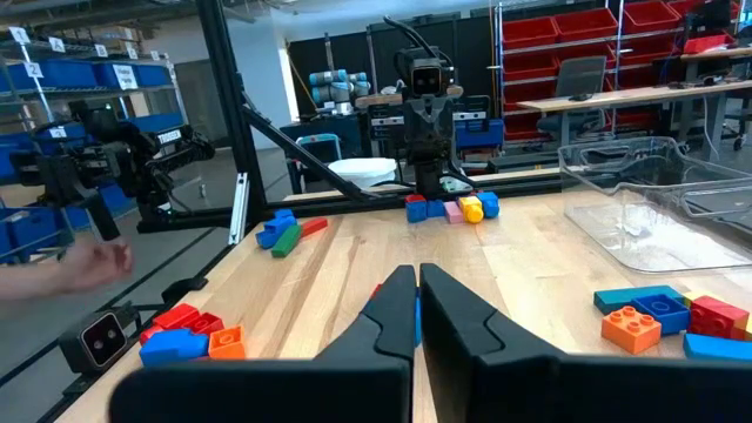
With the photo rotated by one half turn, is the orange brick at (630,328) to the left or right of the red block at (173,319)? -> left
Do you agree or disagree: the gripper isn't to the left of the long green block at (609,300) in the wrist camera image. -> disagree
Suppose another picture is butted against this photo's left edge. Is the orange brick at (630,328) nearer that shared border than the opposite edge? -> no
